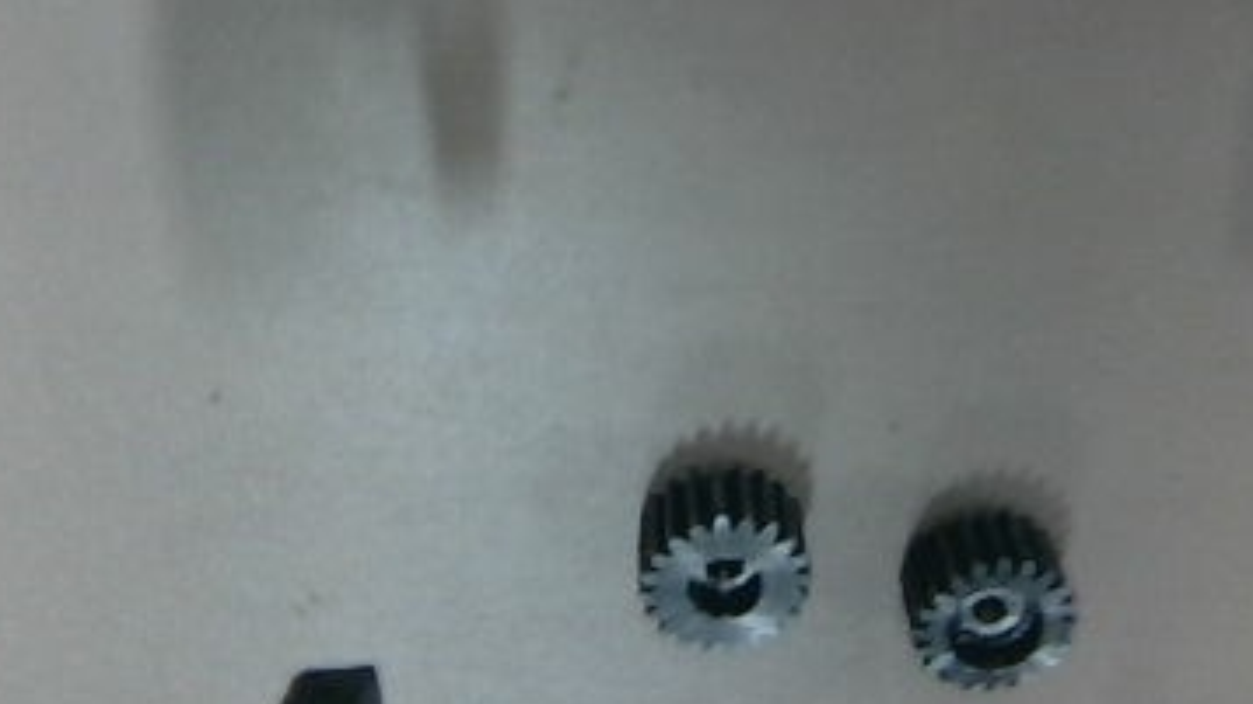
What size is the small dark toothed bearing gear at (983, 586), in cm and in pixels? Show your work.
Real size ≈ 2.3 cm
Opposite edges: (963, 515), (1010, 680)
Apparent size = √((1010 - 963)² + (680 - 515)²) = 172 px
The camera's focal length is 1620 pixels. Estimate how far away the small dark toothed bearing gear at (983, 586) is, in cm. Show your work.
Depth = focal length · real size / apparent size = 1620 · 2.3 / 172 = 21.7 cm
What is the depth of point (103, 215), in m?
0.182
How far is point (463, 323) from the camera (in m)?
0.192
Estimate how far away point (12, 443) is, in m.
0.193
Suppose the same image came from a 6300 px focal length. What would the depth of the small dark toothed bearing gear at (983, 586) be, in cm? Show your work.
Depth = focal length · real size / apparent size = 6300 · 2.3 / 172 = 84.2 cm
